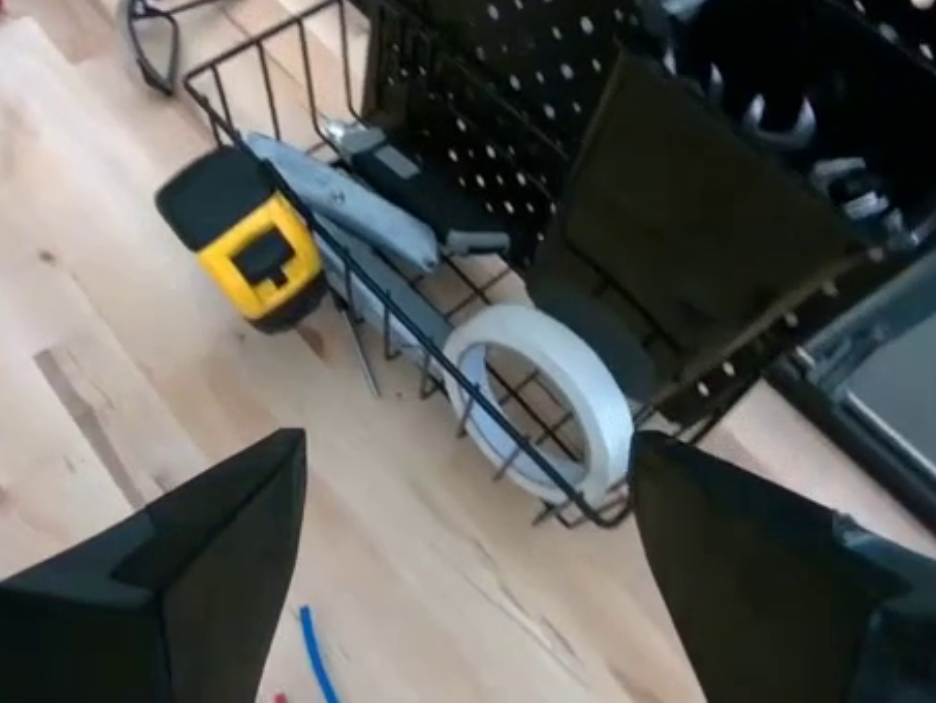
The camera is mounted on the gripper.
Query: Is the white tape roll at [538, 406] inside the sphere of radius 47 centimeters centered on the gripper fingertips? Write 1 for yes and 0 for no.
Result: 1
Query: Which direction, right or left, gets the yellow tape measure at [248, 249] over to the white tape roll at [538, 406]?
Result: right
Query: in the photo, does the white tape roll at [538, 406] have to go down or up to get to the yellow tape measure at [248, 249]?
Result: up
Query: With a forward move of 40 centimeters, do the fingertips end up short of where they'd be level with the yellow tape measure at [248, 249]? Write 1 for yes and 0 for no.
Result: 0
